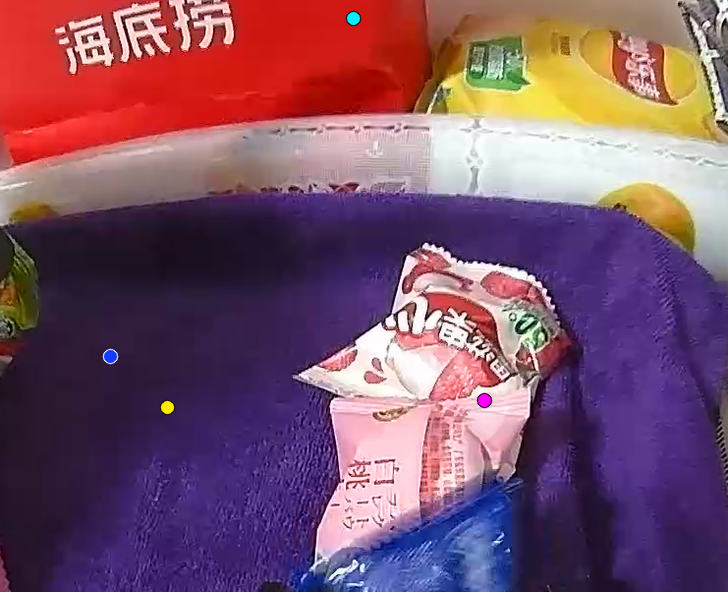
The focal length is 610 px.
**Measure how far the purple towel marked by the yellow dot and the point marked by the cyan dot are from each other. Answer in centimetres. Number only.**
16.0

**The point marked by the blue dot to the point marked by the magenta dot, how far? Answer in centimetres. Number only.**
14.0

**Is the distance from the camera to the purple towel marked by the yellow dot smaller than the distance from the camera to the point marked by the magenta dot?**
Nope.

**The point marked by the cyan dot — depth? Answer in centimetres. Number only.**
22.2

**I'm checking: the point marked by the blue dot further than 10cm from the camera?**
Yep.

